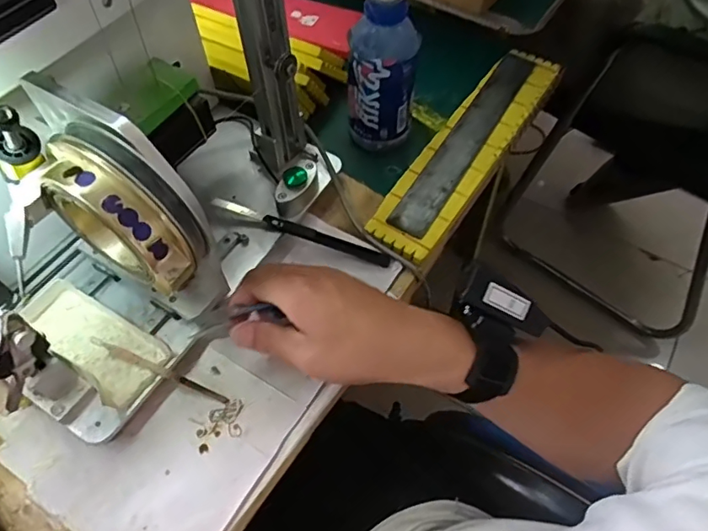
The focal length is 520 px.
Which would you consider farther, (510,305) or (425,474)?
(425,474)

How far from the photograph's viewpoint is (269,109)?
1.592ft

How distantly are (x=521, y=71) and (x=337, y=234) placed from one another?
32.6 cm

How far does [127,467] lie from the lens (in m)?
0.41

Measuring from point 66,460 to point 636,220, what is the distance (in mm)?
1225

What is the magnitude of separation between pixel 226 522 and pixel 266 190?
1.004 feet

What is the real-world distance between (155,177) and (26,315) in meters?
0.22

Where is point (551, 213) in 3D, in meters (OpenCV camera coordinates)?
(0.523, -0.137, 1.376)

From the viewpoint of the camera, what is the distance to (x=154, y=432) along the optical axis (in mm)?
425

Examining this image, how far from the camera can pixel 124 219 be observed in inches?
12.50

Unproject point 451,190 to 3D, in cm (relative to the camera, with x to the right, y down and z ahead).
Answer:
(10.1, -7.9, 54.3)

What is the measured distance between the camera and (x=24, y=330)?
324 mm

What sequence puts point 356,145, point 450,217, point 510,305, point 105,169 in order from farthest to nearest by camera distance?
point 356,145, point 450,217, point 510,305, point 105,169

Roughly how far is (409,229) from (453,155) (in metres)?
0.11

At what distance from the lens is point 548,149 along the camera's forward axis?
98.6 centimetres

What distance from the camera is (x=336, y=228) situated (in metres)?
0.52

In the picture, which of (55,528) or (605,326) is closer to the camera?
(55,528)

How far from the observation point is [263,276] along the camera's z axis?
39.4 centimetres

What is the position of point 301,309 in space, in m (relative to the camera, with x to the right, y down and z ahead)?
(-0.037, 0.031, 0.371)

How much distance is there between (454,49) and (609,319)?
79.0 cm

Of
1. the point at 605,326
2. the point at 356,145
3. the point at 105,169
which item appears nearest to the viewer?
the point at 105,169

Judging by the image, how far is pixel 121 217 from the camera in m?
0.32

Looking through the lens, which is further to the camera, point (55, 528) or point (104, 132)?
point (55, 528)
